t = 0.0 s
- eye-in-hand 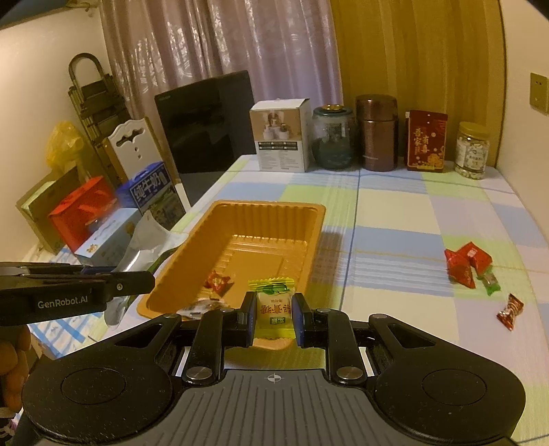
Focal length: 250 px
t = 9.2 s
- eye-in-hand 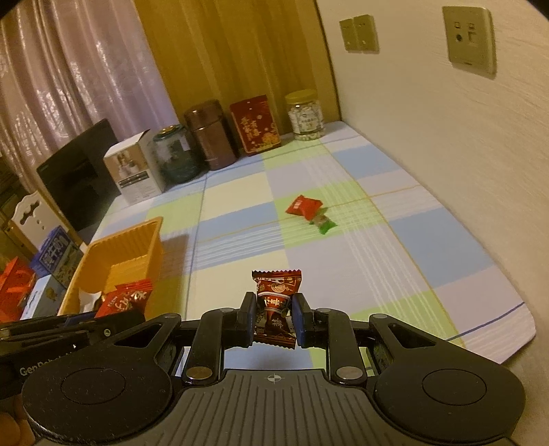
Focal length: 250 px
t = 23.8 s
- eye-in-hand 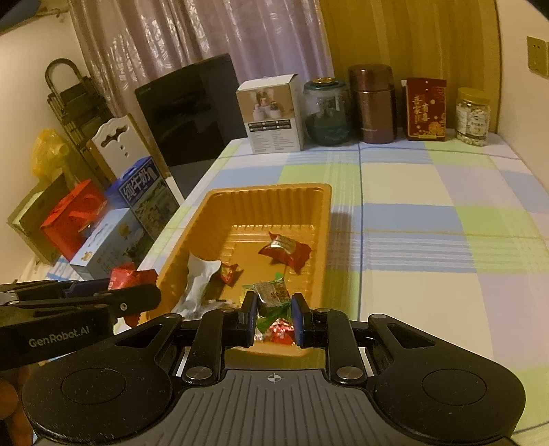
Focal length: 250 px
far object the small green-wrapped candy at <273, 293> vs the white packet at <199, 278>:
the white packet
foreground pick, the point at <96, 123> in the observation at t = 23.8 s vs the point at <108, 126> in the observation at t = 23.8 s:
the point at <108, 126> in the observation at t = 23.8 s
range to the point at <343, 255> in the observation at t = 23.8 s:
36.3 centimeters
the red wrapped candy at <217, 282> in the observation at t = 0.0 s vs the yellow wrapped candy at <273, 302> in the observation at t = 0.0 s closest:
the yellow wrapped candy
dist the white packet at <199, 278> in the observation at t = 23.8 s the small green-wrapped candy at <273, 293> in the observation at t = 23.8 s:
22.1 centimeters
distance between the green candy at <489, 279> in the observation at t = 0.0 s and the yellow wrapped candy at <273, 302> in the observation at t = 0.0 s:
37.2 centimeters
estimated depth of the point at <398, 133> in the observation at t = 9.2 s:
46.8 centimeters
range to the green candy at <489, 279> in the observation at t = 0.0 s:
29.2 centimeters
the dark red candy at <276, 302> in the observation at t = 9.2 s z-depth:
14.2 centimeters
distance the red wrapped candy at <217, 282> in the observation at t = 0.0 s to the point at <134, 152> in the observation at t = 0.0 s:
127.6 centimeters
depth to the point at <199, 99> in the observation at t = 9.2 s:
67.5 centimeters
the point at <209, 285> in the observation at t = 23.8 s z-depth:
36.1 centimeters
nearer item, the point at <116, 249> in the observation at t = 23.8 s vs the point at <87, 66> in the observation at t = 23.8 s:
the point at <116, 249> in the observation at t = 23.8 s
